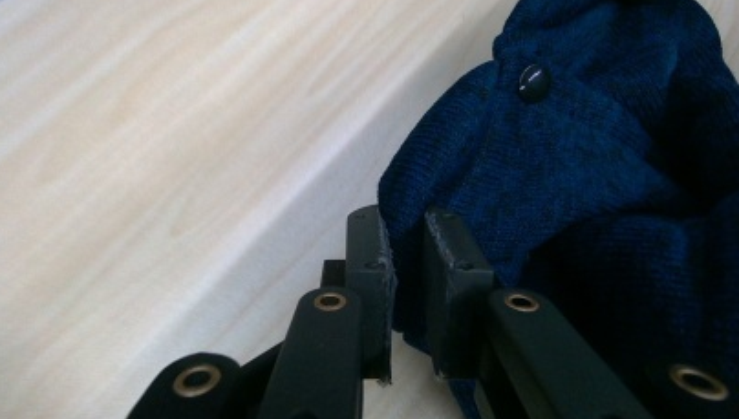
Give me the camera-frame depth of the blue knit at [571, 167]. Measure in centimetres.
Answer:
11.1 centimetres.
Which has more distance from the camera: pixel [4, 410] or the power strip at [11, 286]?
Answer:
Can't see any power strip.
